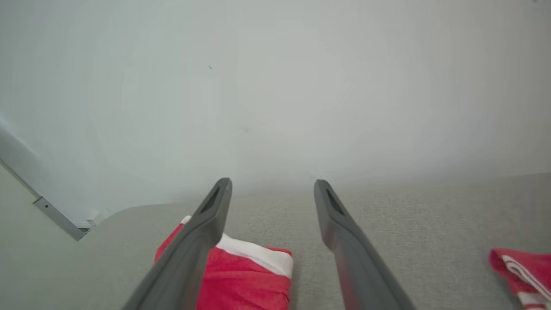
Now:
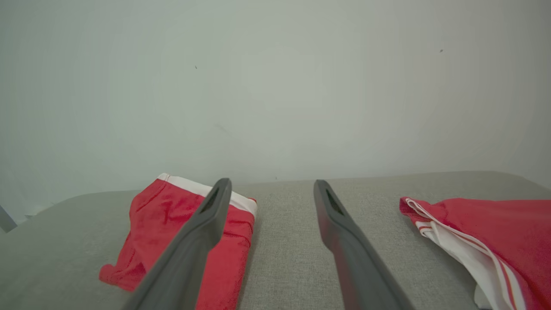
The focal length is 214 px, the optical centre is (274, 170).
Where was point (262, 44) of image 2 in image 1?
[312, 0]
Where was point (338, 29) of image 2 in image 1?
out of view
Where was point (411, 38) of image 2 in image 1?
out of view
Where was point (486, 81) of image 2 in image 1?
out of view
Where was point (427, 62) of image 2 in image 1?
out of view
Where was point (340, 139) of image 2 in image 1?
[431, 110]
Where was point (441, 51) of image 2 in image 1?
out of view
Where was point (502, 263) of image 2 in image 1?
out of view
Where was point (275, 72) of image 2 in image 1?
[332, 35]
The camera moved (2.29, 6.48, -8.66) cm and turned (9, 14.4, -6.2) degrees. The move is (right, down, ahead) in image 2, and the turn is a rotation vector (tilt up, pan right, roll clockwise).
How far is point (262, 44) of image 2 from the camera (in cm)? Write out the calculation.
Match in image 1: (312, 0)
Lens distortion: small
Corrected for the turn = (312, 0) rotated by (-9, -14.4, 6.2) degrees = (271, 53)
Parallax in x = 271 - 262 = 9 px, too small to triangulate
Depth by eye ~ 51.5 cm
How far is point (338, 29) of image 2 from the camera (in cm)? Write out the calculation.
Match in image 1: out of view, so can't triangulate
Depth by eye ~ 47.4 cm
